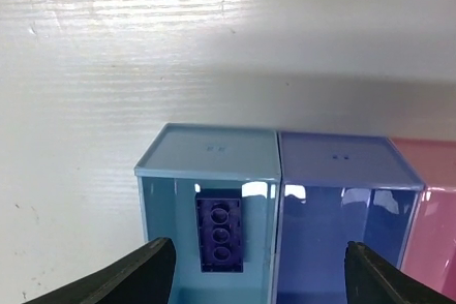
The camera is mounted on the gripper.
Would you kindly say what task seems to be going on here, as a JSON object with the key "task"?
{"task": "picking up a toy brick from a bin or placing it into one"}
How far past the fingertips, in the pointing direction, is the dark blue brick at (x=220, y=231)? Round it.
It's 9 cm.
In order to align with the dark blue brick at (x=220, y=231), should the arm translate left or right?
Left, as far as I can tell.
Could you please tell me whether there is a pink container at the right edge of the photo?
Yes, there is.
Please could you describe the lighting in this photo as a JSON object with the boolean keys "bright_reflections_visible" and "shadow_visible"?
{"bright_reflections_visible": true, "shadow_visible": true}
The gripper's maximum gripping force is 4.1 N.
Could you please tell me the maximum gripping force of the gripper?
The gripper's maximum gripping force is 4.1 N.
